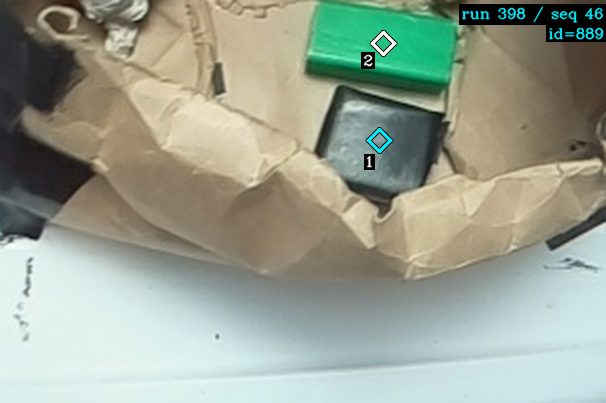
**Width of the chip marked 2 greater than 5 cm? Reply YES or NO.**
NO.

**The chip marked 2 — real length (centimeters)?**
6.2

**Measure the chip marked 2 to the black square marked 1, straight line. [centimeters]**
4.2

